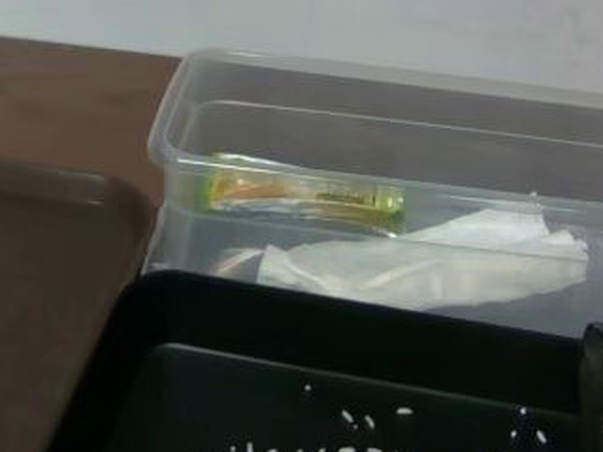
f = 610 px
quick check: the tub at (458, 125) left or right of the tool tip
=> right
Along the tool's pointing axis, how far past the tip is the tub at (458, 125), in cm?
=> 29
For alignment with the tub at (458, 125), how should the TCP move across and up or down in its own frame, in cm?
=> right: 12, down: 8
